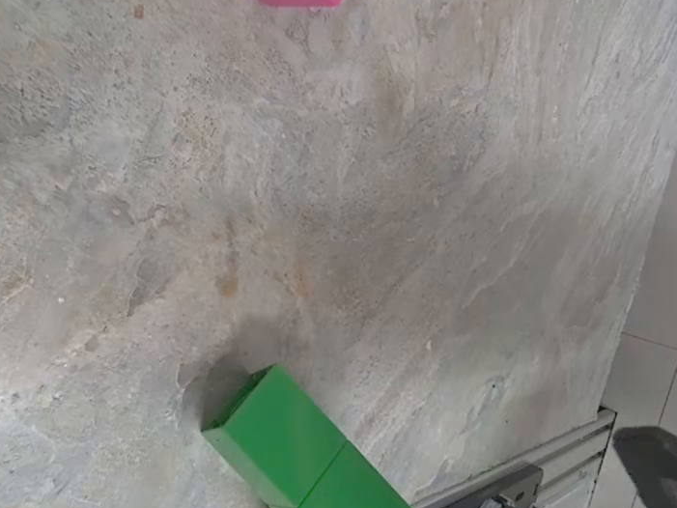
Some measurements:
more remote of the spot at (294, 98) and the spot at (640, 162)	the spot at (640, 162)
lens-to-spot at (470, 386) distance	43.4 centimetres
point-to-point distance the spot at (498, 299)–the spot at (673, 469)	23.9 centimetres
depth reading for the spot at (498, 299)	43.2 centimetres
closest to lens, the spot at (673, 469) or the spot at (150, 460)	the spot at (673, 469)
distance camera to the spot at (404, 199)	31.5 centimetres
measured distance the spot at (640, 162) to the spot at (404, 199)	36.1 centimetres
